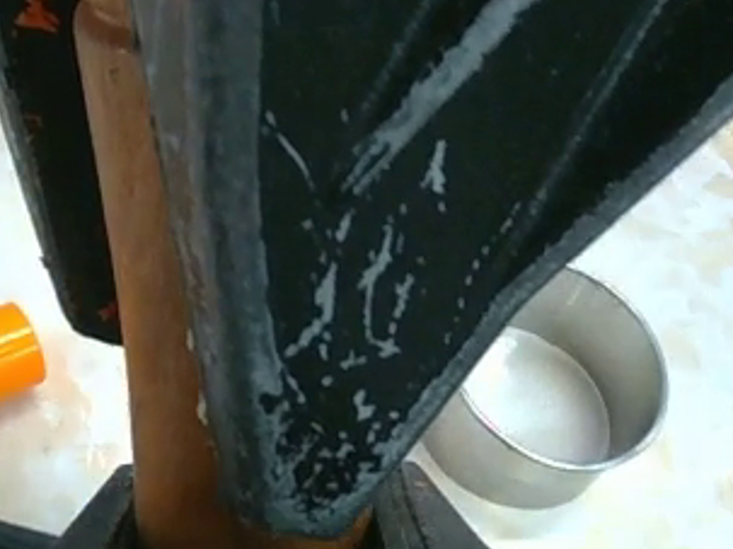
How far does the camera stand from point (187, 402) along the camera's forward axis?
0.329ft

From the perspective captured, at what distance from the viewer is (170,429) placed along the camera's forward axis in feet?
0.34

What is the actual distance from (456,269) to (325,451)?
1.9cm

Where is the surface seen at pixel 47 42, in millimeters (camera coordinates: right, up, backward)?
(-30, 21, -96)

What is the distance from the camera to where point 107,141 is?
8.8 centimetres

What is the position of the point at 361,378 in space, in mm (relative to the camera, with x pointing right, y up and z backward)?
(-1, -9, -85)

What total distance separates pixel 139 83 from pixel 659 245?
1.098 ft

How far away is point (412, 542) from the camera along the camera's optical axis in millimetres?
114

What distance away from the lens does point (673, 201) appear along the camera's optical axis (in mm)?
408

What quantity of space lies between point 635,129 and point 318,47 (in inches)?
1.18

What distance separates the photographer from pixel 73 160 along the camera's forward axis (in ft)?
0.34

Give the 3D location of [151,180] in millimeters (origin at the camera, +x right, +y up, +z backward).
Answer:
(-18, 8, -88)

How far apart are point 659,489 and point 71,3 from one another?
28.3 cm

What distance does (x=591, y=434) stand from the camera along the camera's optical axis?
337mm

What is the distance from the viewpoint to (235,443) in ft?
0.27

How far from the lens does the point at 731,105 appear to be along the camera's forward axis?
3.23 inches

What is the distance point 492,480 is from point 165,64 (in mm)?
264
